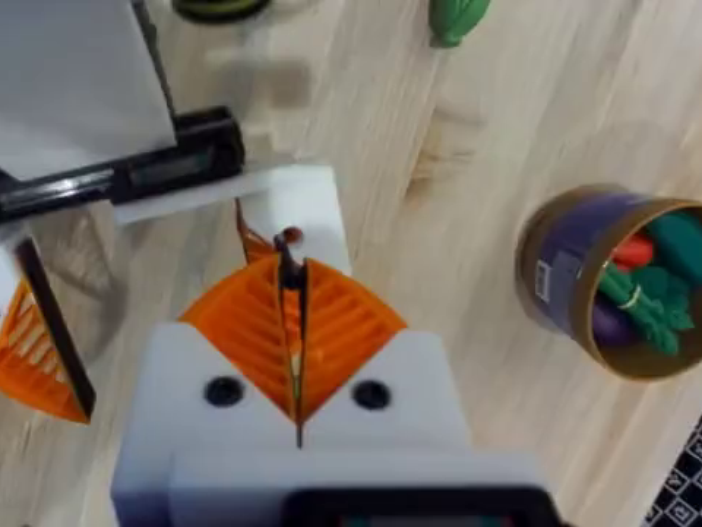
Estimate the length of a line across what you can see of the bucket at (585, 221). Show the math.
True span ~ 13.7 cm
Edge pixels: (614, 370), (647, 195)
Span in the image = sqrt((647 - 614)**2 + (370 - 195)**2) = 178 px
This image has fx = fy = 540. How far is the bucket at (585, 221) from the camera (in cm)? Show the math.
Depth = focal length * true span / span in the image = 540 * 13.7 / 178 = 41.6 cm
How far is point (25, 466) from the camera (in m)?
0.436
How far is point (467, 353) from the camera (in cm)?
48.6
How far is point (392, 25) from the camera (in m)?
0.385
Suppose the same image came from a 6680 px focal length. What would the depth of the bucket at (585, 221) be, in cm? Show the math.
Depth = focal length * true span / span in the image = 6680 * 13.7 / 178 = 514.1 cm
